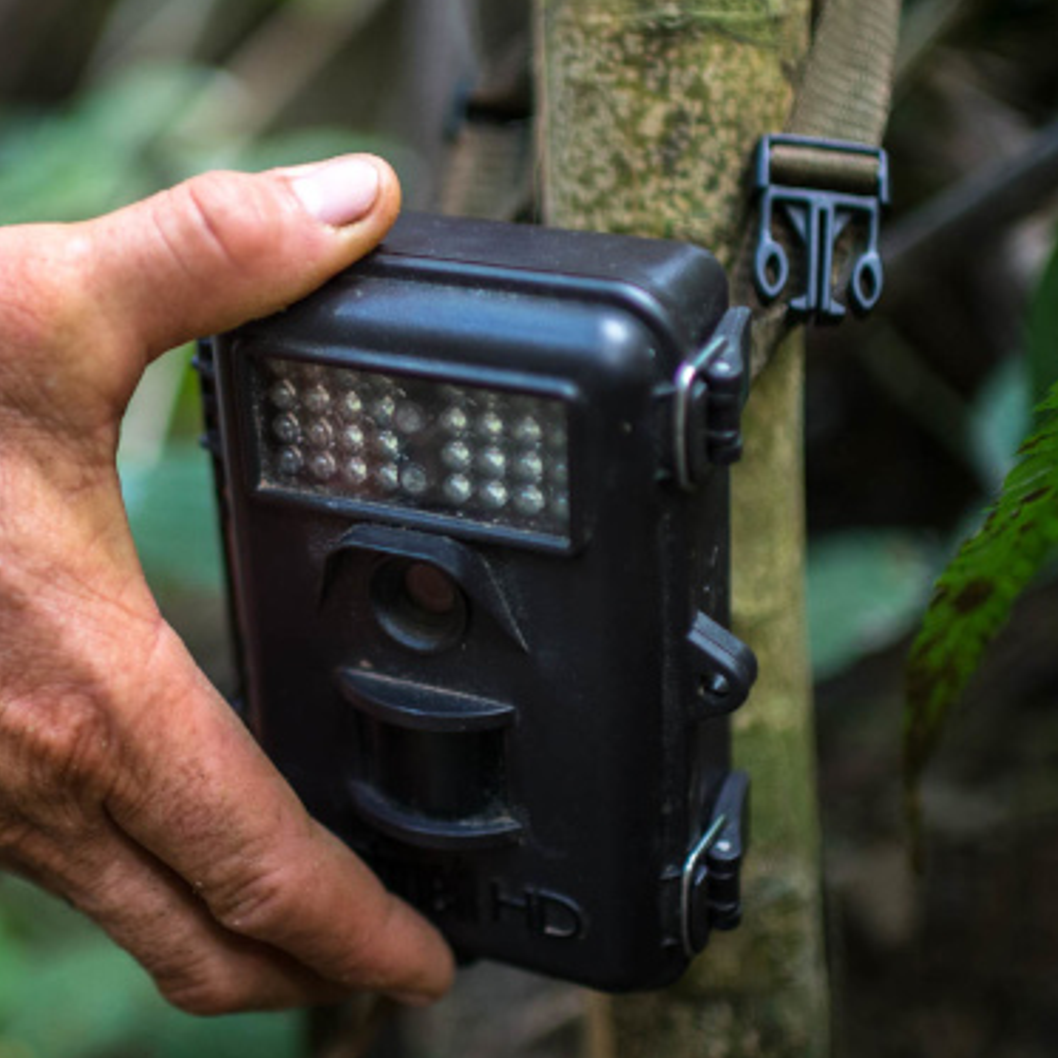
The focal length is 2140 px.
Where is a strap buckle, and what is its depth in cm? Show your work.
Location: (818, 225)
Edges: (815, 140), (823, 321)
Span in the image = sqrt((823 - 815)^2 + (321 - 140)^2) = 181 px
Actual span ≈ 3.4 cm
Depth = focal length * actual span / span in the image = 2140 * 3.4 / 181 = 40.2 cm
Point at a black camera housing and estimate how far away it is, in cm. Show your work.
Location: (500, 585)
Edges: (432, 222), (580, 982)
Span in the image = sqrt((580 - 432)^2 + (982 - 222)^2) = 774 px
Actual span ≈ 14.3 cm
Depth = focal length * actual span / span in the image = 2140 * 14.3 / 774 = 39.5 cm
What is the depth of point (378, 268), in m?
0.393
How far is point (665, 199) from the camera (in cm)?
41.3
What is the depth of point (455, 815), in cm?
42.0
